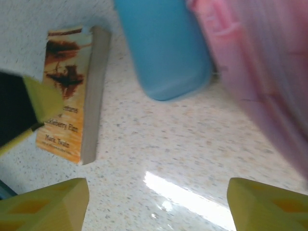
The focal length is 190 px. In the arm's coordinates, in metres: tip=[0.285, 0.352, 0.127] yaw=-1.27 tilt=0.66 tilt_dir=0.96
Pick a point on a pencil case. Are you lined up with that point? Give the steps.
Pencil case: at (163, 48)
Spot straight below the gripper: (203, 154)
Error right in the picture ~ -0.024 m
Error up in the picture ~ 0.101 m
Picture right, in the arm's axes = (cos(yaw), sin(yaw)) = (cos(-1.27), sin(-1.27)) = (0.296, -0.955)
Picture up, in the arm's axes = (-sin(yaw), cos(yaw)) = (0.955, 0.296)
Move = error right * picture right + error up * picture up = -0.024 * (0.296, -0.955) + 0.101 * (0.955, 0.296) = (0.089, 0.053) m
Goal = tip + move = (0.285, 0.352) + (0.089, 0.053) = (0.374, 0.405) m
Length of the move = sqrt(0.089**2 + 0.053**2) = 0.104 m
Lined up (within 0.02 m)? 0.104 >= 0.02, so no
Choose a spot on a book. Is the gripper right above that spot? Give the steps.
Book: at (72, 96)
Spot straight below the gripper: (203, 154)
Error right in the picture ~ -0.162 m
Error up in the picture ~ 0.069 m
Picture right, in the arm's axes = (cos(yaw), sin(yaw)) = (cos(-1.27), sin(-1.27)) = (0.296, -0.955)
Picture up, in the arm's axes = (-sin(yaw), cos(yaw)) = (0.955, 0.296)
Move = error right * picture right + error up * picture up = -0.162 * (0.296, -0.955) + 0.069 * (0.955, 0.296) = (0.018, 0.175) m
Goal = tip + move = (0.285, 0.352) + (0.018, 0.175) = (0.303, 0.527) m
Length of the move = sqrt(0.018**2 + 0.175**2) = 0.176 m
Lined up (within 0.02 m)? 0.176 >= 0.02, so no
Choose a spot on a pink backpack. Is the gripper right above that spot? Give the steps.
Pink backpack: at (260, 72)
Spot straight below the gripper: (203, 154)
Error right in the picture ~ 0.051 m
Error up in the picture ~ 0.066 m
Picture right, in the arm's axes = (cos(yaw), sin(yaw)) = (cos(-1.27), sin(-1.27)) = (0.296, -0.955)
Picture up, in the arm's axes = (-sin(yaw), cos(yaw)) = (0.955, 0.296)
Move = error right * picture right + error up * picture up = 0.051 * (0.296, -0.955) + 0.066 * (0.955, 0.296) = (0.078, -0.029) m
Goal = tip + move = (0.285, 0.352) + (0.078, -0.029) = (0.363, 0.323) m
Length of the move = sqrt(0.078**2 + (-0.029)**2) = 0.083 m
Lined up (within 0.02 m)? 0.083 >= 0.02, so no
